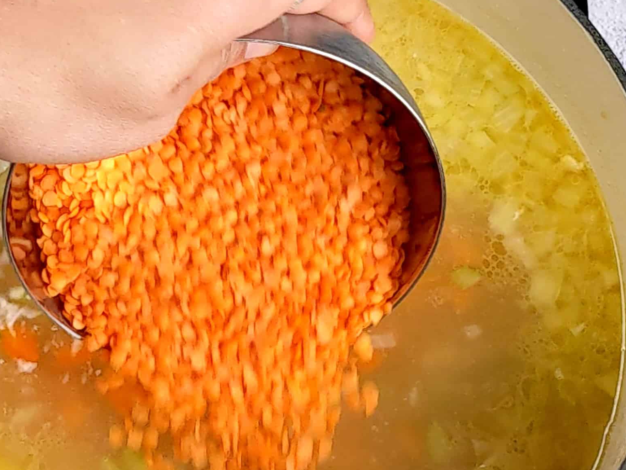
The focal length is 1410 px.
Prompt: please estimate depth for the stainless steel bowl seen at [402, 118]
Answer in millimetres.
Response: 390 mm.

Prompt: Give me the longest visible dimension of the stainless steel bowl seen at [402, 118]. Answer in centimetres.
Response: 11.8 cm.

